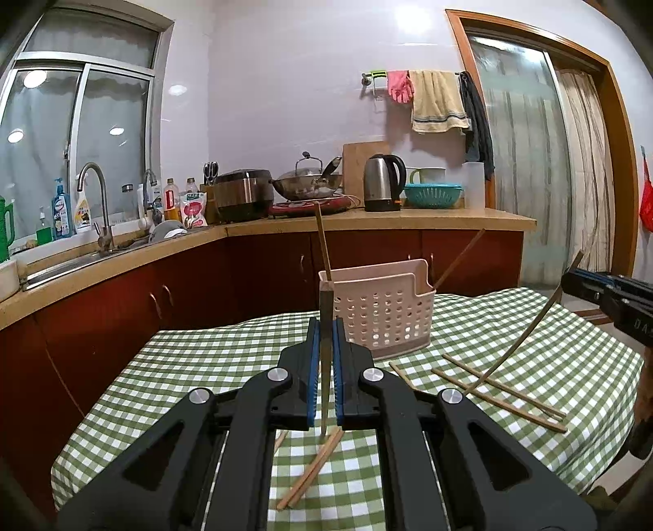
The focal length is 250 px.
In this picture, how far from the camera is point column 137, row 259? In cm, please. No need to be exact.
54 cm.
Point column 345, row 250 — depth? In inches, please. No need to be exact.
32 in.
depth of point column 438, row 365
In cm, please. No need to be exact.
35 cm.
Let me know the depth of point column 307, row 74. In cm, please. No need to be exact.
117 cm.
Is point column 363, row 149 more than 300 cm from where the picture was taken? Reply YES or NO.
NO.
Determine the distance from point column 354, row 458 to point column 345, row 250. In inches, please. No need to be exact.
26 in.
